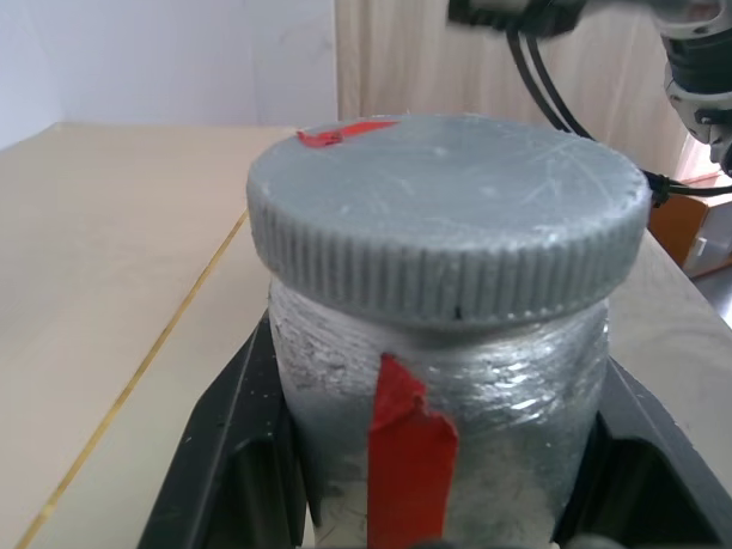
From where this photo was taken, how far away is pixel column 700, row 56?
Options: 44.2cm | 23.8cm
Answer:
23.8cm
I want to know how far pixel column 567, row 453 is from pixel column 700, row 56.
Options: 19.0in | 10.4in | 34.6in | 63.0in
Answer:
10.4in
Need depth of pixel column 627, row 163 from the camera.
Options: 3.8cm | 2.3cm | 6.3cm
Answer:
6.3cm
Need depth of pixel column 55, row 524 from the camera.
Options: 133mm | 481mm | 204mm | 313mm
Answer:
204mm
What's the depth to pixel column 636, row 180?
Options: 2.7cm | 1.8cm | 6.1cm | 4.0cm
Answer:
6.1cm
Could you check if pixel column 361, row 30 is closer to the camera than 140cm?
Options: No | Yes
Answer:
Yes
